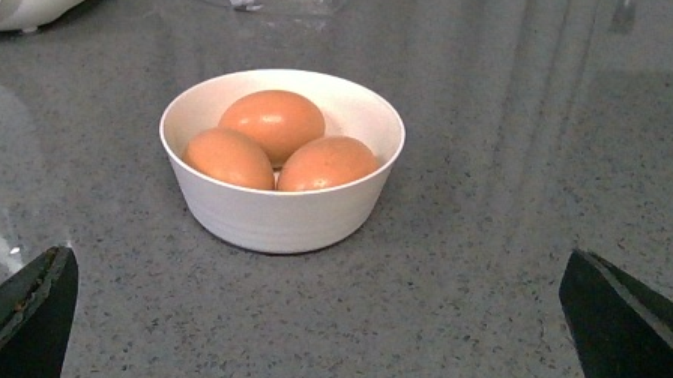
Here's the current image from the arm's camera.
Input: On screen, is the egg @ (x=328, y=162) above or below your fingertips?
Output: In the camera image, the egg @ (x=328, y=162) is above the fingertips.
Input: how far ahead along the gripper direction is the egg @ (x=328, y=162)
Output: I'd say 14.7 cm.
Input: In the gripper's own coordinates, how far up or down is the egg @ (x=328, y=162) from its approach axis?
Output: In the gripper frame, the vertical correction needed to align with the egg @ (x=328, y=162) is 7.4 cm down.
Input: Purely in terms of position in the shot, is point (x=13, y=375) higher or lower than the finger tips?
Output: In the shot, point (x=13, y=375) appears lower than the finger tips.
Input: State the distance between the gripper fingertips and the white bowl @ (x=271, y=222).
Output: The fingertips are 15.5 cm from the white bowl @ (x=271, y=222).
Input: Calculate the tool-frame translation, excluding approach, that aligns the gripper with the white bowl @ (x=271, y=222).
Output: The sideways and vertical offset from the gripper's axis to the white bowl @ (x=271, y=222) is 0.4 cm left and 9.1 cm down.
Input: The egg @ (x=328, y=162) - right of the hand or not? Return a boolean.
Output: True
